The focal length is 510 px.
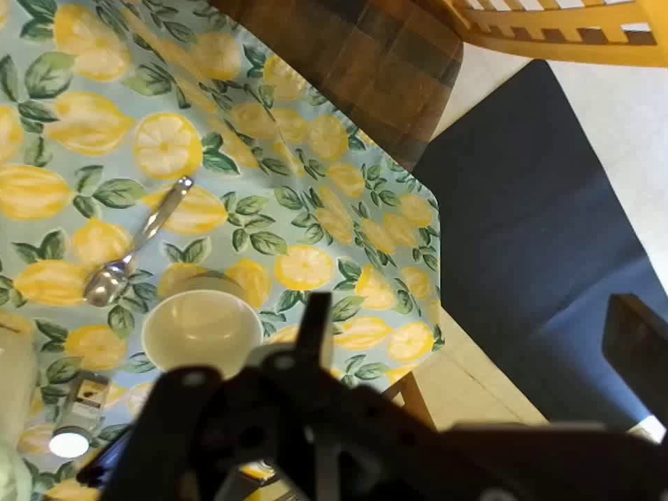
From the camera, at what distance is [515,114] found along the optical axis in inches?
57.19

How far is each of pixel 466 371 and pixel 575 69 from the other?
1.159 metres

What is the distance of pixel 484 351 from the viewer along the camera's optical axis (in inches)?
76.06

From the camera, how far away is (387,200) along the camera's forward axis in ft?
3.167

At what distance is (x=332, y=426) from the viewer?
3.54 inches

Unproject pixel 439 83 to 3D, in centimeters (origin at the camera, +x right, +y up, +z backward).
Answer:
(18.8, 29.8, -89.5)

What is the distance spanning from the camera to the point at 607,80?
4.746ft

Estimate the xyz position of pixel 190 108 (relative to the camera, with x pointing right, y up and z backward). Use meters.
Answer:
(-0.160, 0.160, -0.590)

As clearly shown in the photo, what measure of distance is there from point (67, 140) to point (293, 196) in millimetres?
253

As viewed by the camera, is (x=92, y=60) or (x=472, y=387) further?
(x=472, y=387)

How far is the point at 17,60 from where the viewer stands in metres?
0.525

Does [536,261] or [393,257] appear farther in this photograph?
[536,261]

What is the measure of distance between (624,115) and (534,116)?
0.307m

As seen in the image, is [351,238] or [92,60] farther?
[351,238]

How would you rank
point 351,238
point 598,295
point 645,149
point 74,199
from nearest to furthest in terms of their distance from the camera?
point 74,199 → point 351,238 → point 645,149 → point 598,295

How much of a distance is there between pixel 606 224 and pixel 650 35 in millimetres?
1373

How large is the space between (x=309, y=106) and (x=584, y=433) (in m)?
0.845

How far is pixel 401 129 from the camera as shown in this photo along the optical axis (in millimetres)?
926

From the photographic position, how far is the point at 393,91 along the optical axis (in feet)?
2.914

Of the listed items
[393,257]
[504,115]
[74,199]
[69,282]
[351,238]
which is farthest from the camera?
[504,115]

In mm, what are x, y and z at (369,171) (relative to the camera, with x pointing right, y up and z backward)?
(66, 147, -946)

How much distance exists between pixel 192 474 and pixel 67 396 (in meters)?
0.717

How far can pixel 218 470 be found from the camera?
11.4cm
